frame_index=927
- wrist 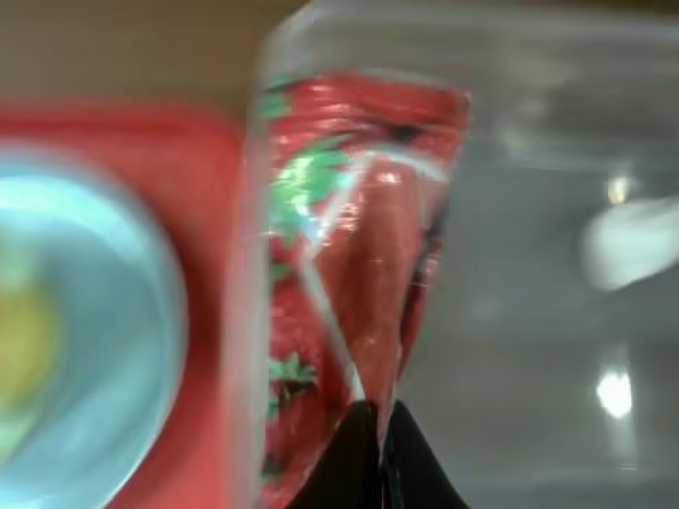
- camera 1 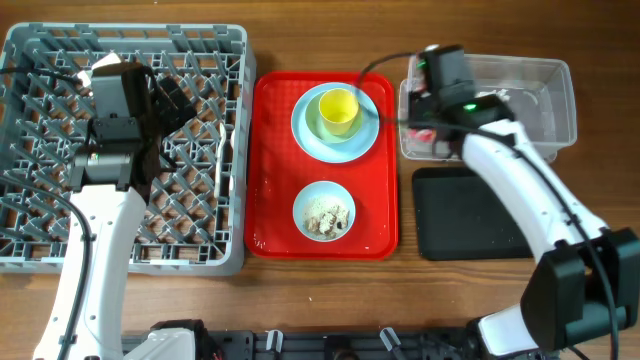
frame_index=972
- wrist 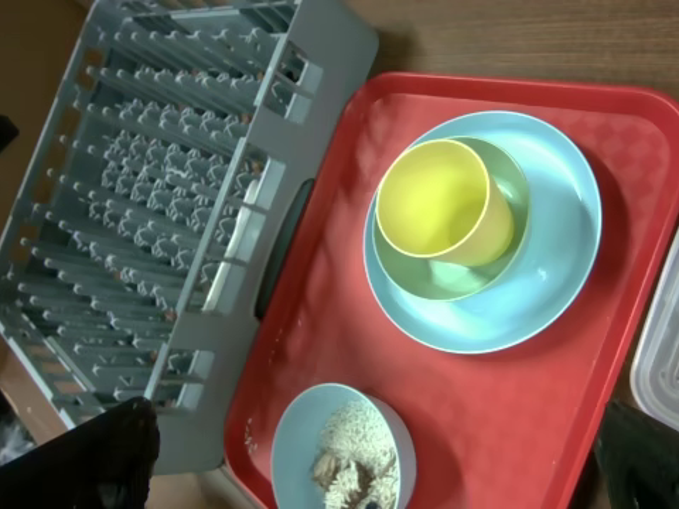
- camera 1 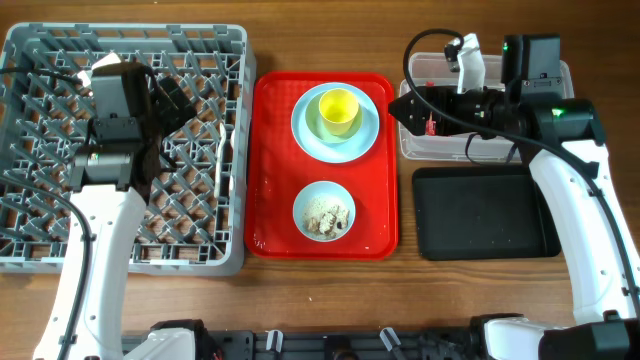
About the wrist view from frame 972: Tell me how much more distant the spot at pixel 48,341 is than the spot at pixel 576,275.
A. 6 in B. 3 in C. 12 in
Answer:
C
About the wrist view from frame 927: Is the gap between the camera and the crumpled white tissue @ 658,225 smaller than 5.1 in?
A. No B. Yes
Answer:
A
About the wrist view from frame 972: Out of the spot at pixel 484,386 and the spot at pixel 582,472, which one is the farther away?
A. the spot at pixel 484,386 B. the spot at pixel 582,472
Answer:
A
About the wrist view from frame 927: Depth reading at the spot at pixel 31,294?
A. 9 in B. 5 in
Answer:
A
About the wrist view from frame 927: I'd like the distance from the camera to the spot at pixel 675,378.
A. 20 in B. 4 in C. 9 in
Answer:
C
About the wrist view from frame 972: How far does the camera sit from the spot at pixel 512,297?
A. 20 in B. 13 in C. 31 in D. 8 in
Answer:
B
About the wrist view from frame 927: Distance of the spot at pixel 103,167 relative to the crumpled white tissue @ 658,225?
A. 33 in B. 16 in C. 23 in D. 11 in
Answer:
D
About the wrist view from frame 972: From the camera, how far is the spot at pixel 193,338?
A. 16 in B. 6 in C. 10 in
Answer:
A
